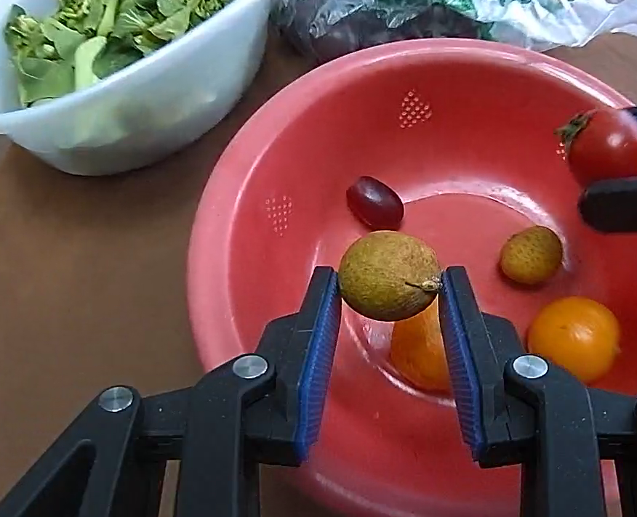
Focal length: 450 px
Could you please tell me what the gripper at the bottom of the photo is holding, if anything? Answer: It is holding a round, brownish-green fruit with a short stem between its two fingers.
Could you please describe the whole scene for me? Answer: A large red basin sits on a brown surface, with a dark red grape, orange fruits, a tomato and small brownish fruits in or above it. A white bowl of leafy greens stands at the upper left, and plastic bags lie along the top edge. Black gripper parts reach in from the bottom and the right.
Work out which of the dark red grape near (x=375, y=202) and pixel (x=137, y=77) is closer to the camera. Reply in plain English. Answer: That's pixel (x=137, y=77).
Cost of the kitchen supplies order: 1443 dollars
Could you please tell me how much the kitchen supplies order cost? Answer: The kitchen supplies order cost 1443 dollars.
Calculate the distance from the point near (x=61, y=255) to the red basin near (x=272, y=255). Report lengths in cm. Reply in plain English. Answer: Estimated: 13.4cm.
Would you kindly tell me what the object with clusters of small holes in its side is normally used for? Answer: Washing and draining food.
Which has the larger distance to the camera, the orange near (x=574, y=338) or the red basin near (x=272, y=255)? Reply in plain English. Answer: It's the red basin.
